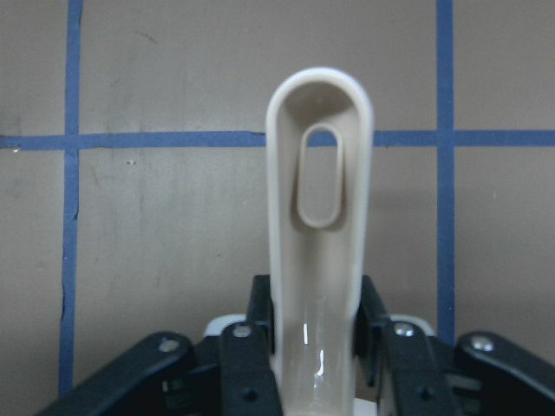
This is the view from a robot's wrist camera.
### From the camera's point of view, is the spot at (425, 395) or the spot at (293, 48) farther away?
spot at (293, 48)

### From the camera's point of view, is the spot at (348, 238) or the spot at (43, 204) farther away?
spot at (43, 204)

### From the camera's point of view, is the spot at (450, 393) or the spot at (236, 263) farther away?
spot at (236, 263)

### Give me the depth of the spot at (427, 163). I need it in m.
0.244

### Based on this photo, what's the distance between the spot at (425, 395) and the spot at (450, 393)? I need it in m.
0.005

